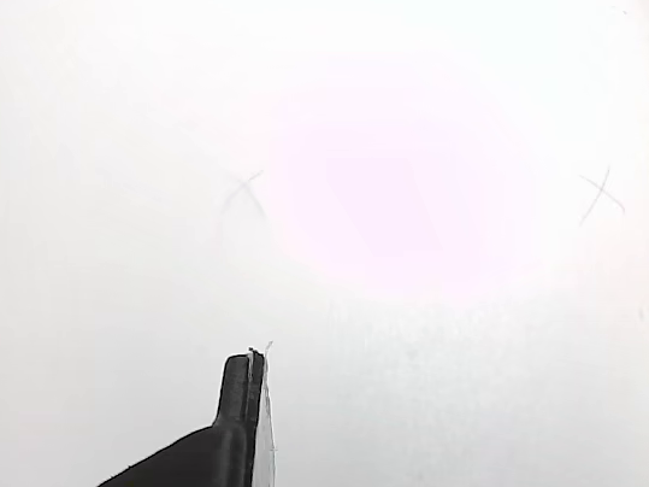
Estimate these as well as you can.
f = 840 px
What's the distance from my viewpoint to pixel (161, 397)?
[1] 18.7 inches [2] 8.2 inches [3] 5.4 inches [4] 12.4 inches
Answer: 2
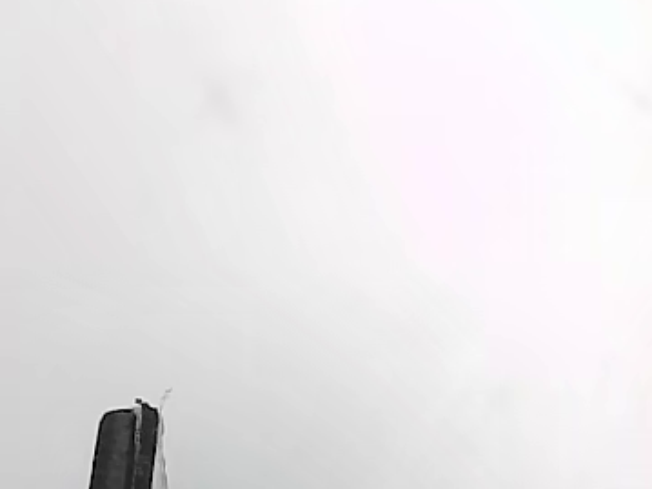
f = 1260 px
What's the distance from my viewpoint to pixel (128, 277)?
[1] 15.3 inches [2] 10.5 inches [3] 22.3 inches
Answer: 2
